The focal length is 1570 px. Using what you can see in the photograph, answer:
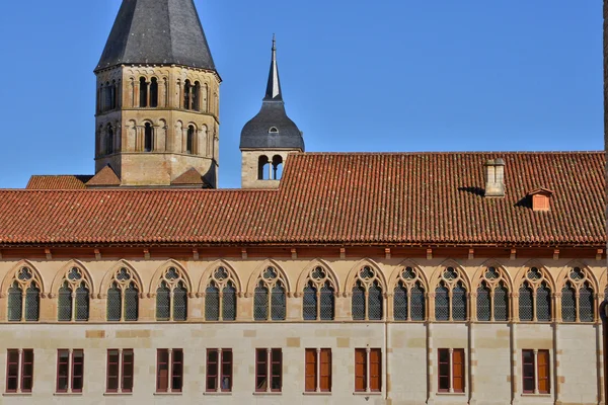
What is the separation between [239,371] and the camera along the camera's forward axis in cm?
5888

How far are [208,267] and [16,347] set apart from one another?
308 inches

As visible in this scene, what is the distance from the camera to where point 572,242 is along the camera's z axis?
188 ft

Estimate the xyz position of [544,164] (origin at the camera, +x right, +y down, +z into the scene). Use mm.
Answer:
(9803, -1548, 63969)

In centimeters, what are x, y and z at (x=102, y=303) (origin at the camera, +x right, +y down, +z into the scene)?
(-759, 380, 5922)

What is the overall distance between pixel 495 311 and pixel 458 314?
1.36 m

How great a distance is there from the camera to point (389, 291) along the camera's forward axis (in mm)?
58781

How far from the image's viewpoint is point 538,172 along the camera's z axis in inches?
2490

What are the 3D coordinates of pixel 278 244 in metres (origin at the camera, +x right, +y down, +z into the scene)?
(-0.96, 1.57, 58.50)

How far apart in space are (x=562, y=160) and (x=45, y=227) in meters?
21.1

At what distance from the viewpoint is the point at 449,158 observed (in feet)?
213

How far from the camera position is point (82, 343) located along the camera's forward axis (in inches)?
2328

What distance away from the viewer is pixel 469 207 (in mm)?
60500

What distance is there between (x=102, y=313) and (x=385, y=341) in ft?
35.1

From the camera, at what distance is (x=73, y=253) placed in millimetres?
59375

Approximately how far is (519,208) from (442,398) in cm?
794

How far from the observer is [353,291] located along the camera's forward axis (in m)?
59.0

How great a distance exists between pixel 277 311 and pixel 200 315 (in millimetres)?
2899
